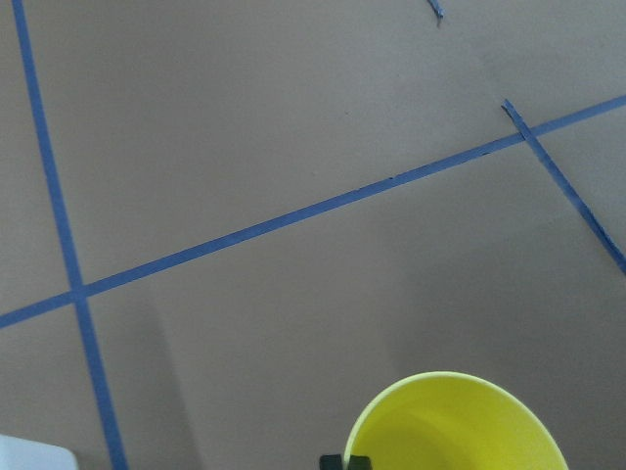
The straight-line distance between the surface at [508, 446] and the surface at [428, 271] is 16 cm.
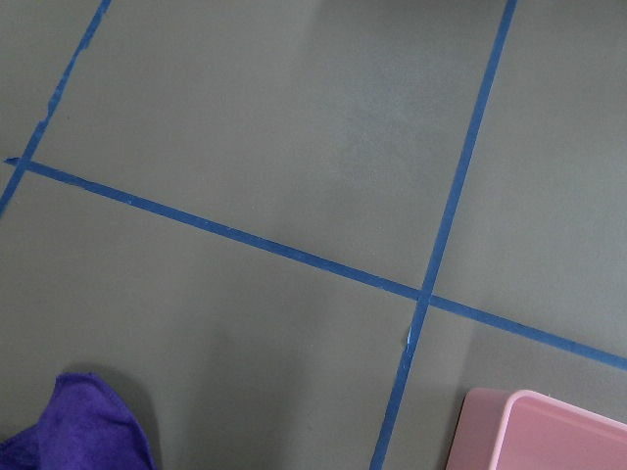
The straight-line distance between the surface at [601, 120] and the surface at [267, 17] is 35 cm.
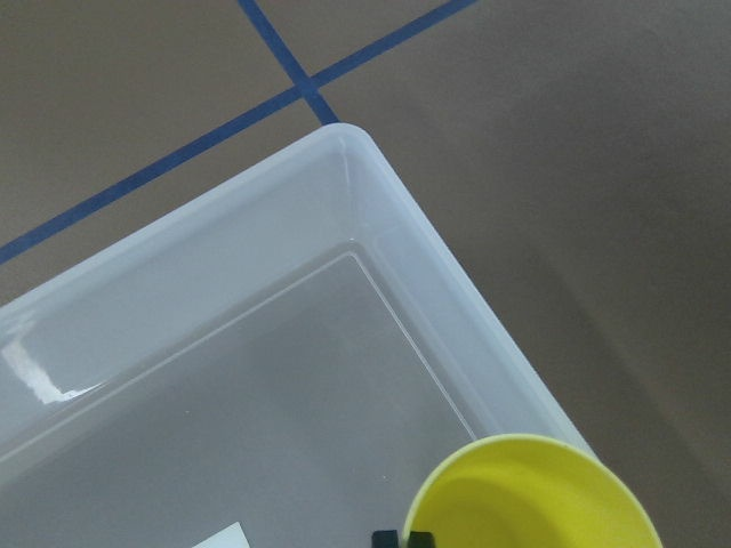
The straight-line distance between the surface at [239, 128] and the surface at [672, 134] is 26 cm.
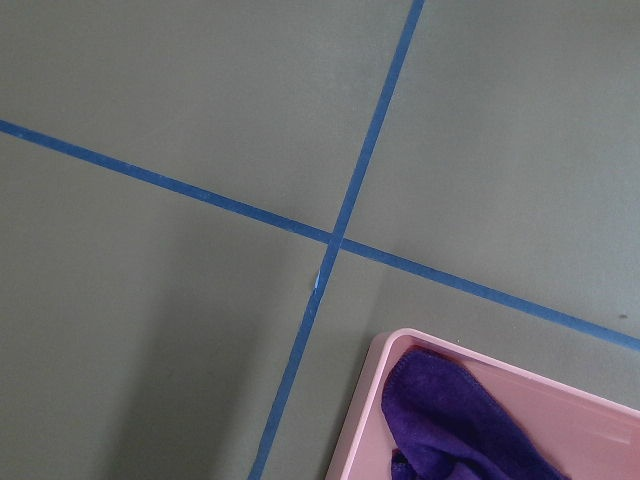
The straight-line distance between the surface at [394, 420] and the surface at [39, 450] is 29 cm.
